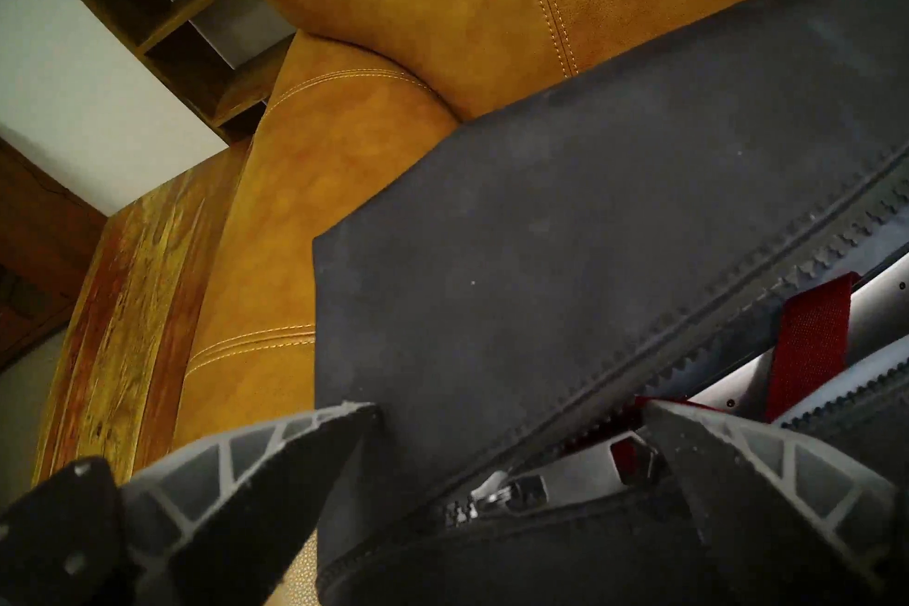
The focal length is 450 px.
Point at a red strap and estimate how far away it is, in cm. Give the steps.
Position in the image: (814, 324)
Opposite edges: (776, 342), (845, 352)
Size in the image = √((845 - 776)² + (352 - 342)²) = 70 px
Actual size ≈ 2.6 cm
Depth = focal length × actual size / size in the image = 450 × 2.6 / 70 = 16.7 cm
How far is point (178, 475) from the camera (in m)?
0.067
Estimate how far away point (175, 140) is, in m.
1.530
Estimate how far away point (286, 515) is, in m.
0.082
